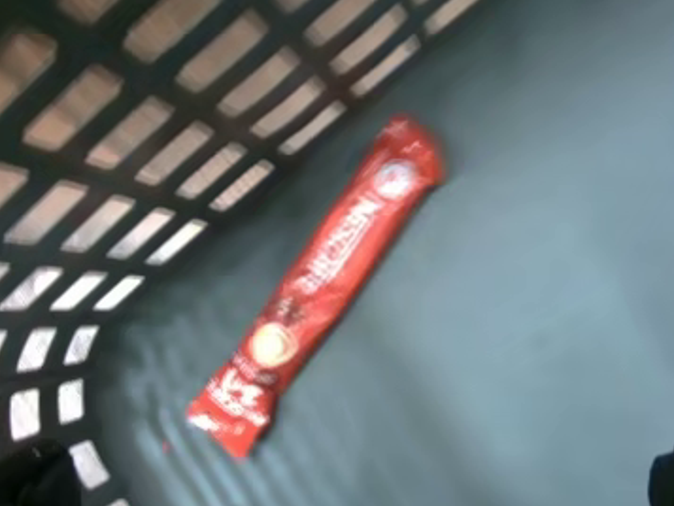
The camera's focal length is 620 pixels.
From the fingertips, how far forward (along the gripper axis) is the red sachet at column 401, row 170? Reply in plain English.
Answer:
The along-axis distance from the fingertips to the red sachet at column 401, row 170 works out to 15.9 centimeters.
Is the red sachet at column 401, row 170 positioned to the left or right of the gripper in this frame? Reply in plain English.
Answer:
Measured against the claw, the red sachet at column 401, row 170 lies right.
